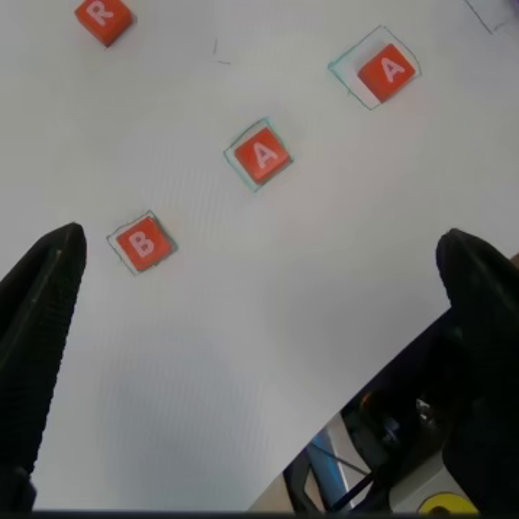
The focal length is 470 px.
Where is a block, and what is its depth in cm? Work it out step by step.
Location: (390, 71)
Opposite edges: (374, 58), (400, 88)
Size in pixels = √((400 − 374)² + (88 − 58)²) = 40 px
Real size ≈ 3.0 cm
Distance from the camera = focal length × real size ÷ size in pixels = 470 × 3.0 ÷ 40 = 35.2 cm
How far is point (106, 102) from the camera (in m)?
0.356
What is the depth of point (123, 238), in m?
0.340
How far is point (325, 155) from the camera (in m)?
0.362
